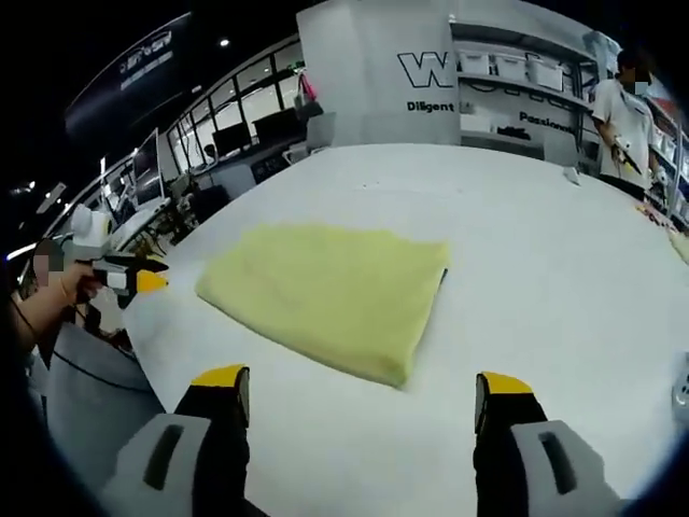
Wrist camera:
The camera sees pixel (x=348, y=179) at a depth of sixty centimetres.
Pixel (x=352, y=218) lies at roughly forty-two centimetres from the camera.
The estimated depth of pixel (x=247, y=310) from the camera is twenty-seven centimetres.
The z-distance from the camera to pixel (x=430, y=248) is thirty centimetres.
Seen from the camera, pixel (x=334, y=99) lies at a depth of two hundred nine centimetres.
Measured in 3D, the distance from pixel (x=430, y=248) to pixel (x=352, y=218) is seventeen centimetres.
Relative to the camera, pixel (x=370, y=111) sits at a depth of two hundred nineteen centimetres.
The z-distance from the camera to pixel (x=496, y=312) is twenty-one centimetres.
